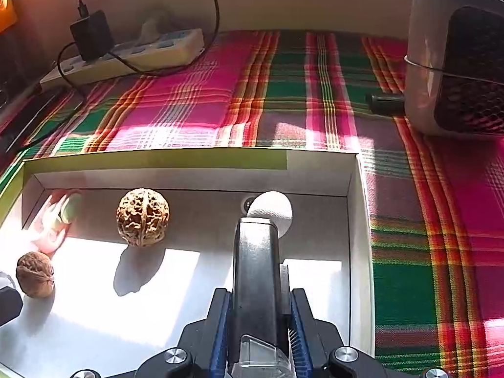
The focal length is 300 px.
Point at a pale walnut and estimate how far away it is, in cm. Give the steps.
Position in the image: (142, 211)
Edges: (142, 188), (142, 246)
Span in the image = 246 − 188 = 58 px
Actual span ≈ 3.1 cm
Depth = focal length × actual span / span in the image = 300 × 3.1 / 58 = 16.0 cm
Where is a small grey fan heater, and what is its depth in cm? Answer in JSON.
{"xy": [473, 37], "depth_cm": 12.9}
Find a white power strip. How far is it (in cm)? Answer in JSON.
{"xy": [178, 48], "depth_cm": 30.3}
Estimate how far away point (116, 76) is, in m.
0.330
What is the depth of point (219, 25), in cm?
38.0
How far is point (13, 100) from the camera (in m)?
0.392
